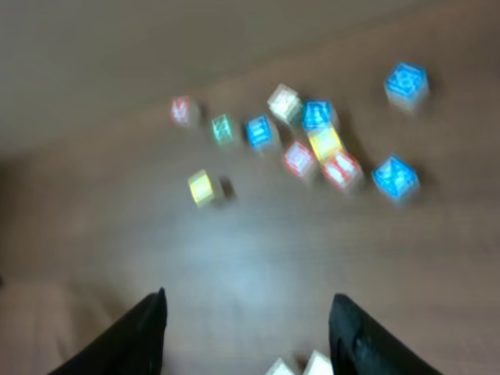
If the airplane cube at 285,104 is pushed straight away from the blue-faced cube at 407,89, which way does the airplane cube at 285,104 slide in the image, left or right?

Left

Suppose a straight sweep across the picture passes the blue-faced cube at 407,89 and then the blue-lettered cube at 320,117. Does it end on the right or left side?

Left

